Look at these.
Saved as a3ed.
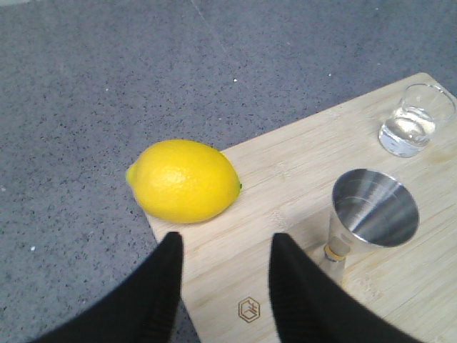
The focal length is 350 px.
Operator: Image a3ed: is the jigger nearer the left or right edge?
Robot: right
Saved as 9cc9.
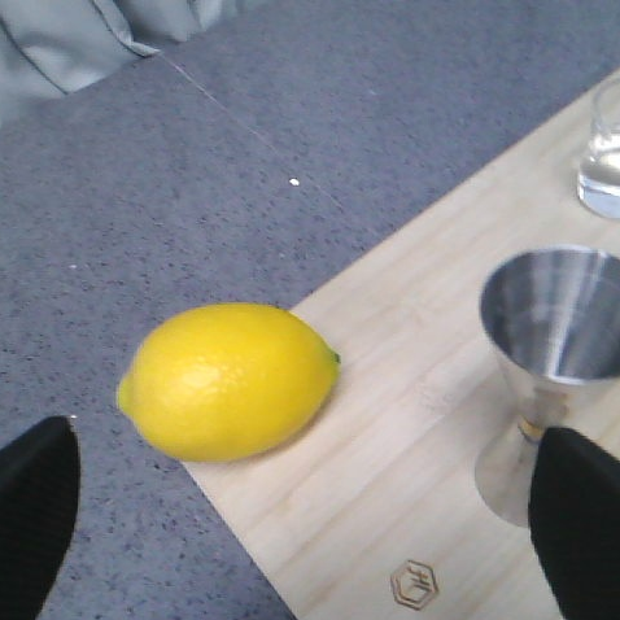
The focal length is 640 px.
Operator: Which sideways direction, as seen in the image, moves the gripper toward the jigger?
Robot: right
